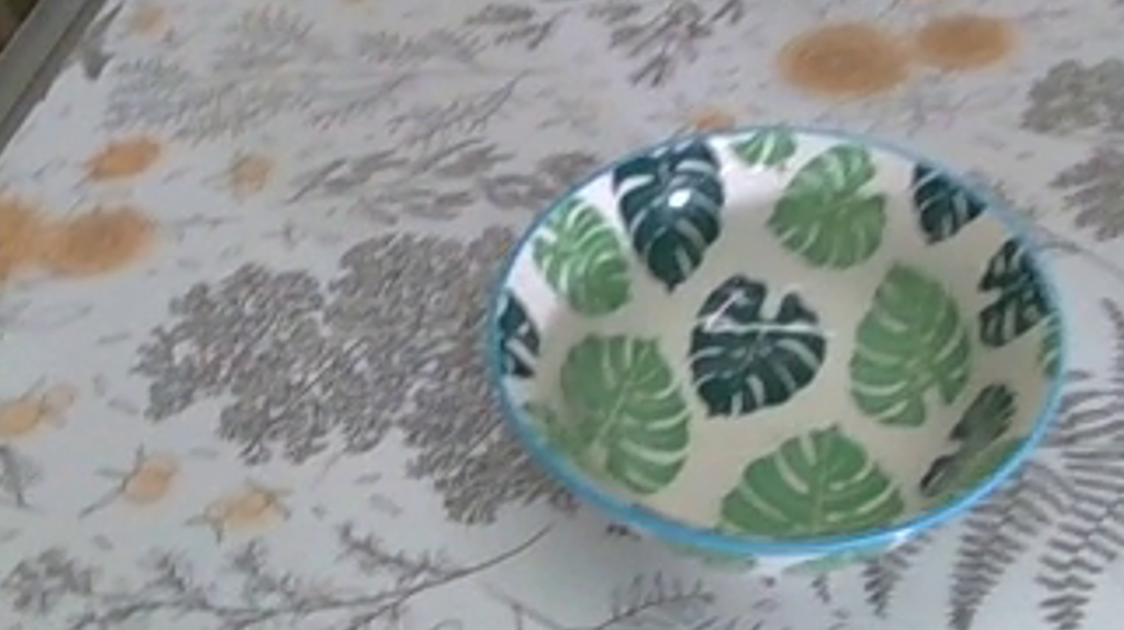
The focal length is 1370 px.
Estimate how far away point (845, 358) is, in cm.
34.1
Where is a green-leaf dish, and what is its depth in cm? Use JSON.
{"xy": [779, 337], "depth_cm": 34.7}
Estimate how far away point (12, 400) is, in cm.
37.1
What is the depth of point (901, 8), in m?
0.469
